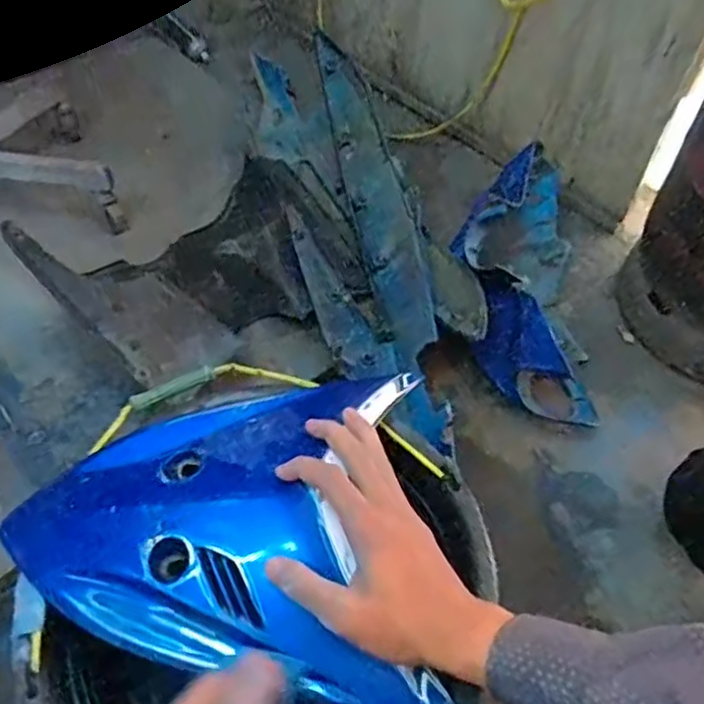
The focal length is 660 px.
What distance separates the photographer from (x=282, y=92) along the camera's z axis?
127.2cm

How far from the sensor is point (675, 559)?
73.5 cm

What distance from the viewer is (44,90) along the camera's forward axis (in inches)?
47.24

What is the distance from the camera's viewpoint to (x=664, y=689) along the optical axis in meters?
0.34

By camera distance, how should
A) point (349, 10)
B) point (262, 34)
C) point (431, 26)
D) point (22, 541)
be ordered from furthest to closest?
point (262, 34)
point (349, 10)
point (431, 26)
point (22, 541)

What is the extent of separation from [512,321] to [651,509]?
0.27 m

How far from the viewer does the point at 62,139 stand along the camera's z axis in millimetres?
1215

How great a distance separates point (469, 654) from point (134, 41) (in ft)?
4.08

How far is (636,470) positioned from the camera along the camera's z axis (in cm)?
80.2

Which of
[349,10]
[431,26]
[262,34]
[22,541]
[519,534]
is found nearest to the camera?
[22,541]

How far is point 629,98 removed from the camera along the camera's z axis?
3.028 ft

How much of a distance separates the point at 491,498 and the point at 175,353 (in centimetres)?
41.0

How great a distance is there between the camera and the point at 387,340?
0.85 metres

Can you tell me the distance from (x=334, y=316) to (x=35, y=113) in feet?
2.46

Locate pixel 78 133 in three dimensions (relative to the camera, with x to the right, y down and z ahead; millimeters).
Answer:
(-504, -403, 1222)

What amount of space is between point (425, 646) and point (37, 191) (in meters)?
0.94

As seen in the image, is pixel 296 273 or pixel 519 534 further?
pixel 296 273

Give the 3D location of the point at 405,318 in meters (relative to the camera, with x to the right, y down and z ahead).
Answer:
(0.070, -0.044, 0.864)

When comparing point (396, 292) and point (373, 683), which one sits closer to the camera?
point (373, 683)

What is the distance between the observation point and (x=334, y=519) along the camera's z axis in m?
0.44

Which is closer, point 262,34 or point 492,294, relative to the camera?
point 492,294

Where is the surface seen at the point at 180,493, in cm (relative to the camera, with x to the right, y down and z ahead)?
(-12.4, 10.2, 48.0)

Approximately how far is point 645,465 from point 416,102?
826 millimetres
